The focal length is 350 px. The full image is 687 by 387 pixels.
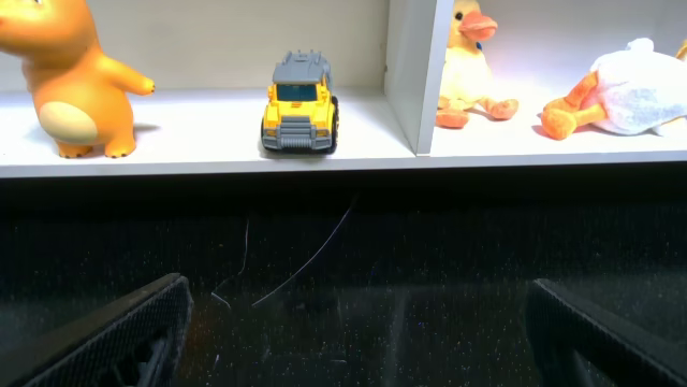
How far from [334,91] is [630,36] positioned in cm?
35.2

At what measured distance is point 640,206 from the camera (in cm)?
41.2

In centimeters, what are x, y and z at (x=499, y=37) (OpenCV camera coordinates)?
(18.7, -17.9, 39.4)

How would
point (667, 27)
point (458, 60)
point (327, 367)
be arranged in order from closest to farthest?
point (327, 367) < point (458, 60) < point (667, 27)

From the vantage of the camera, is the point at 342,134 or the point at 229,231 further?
the point at 229,231

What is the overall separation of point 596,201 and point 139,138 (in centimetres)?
51.8

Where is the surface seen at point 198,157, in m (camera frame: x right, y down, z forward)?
(-0.117, -0.031, 0.296)

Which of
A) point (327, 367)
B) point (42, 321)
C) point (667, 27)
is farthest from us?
point (667, 27)

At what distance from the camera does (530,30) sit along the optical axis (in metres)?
0.393

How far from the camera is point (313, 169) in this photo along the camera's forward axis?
0.986ft

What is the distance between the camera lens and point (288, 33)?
0.427m

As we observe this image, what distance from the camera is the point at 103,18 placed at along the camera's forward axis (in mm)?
406

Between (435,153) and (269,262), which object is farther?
(269,262)

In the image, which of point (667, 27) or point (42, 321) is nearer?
point (42, 321)

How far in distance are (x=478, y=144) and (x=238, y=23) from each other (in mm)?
311

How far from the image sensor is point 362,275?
0.315 meters

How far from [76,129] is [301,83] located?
182 mm

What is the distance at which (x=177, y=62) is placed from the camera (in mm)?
439

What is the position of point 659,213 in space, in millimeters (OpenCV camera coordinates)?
(378, 22, 402)

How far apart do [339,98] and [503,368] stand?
1.049ft

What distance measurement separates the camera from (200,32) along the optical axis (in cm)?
42.1

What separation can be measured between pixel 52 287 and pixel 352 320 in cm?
26.1

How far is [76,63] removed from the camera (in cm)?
25.8
